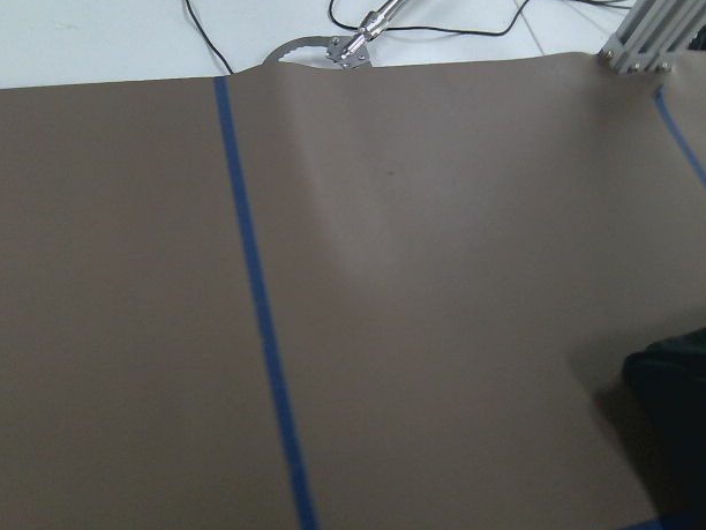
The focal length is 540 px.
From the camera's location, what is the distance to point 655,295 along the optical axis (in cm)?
41.3

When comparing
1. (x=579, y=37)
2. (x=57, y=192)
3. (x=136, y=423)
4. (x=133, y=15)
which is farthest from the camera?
(x=579, y=37)

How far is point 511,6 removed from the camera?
745 millimetres

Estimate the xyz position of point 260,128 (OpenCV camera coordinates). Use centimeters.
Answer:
(-7.3, -10.7, 42.0)

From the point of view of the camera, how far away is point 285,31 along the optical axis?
637 mm

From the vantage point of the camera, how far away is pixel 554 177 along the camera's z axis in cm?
45.7

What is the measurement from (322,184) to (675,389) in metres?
0.279

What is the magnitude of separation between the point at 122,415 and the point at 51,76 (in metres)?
0.401

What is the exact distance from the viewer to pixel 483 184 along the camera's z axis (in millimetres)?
438

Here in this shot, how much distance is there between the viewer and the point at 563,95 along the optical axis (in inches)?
19.91

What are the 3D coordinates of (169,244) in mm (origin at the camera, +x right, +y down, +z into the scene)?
(-123, -14, 358)

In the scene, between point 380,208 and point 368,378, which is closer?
point 368,378

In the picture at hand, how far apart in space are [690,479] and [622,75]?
15.18 inches

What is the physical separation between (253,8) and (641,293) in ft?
1.736

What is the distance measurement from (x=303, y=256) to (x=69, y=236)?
153 mm

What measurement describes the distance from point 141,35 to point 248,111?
0.848 feet

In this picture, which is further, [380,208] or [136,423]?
[380,208]

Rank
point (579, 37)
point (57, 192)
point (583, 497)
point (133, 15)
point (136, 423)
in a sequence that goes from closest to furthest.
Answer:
point (136, 423) → point (583, 497) → point (57, 192) → point (133, 15) → point (579, 37)

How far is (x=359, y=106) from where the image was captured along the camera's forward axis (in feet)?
1.481

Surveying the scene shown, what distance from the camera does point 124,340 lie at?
323 mm

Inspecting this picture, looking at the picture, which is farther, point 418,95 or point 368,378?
point 418,95

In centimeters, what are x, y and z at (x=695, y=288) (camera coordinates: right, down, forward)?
(26.9, 1.8, 42.3)

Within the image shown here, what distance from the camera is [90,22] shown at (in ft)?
1.909
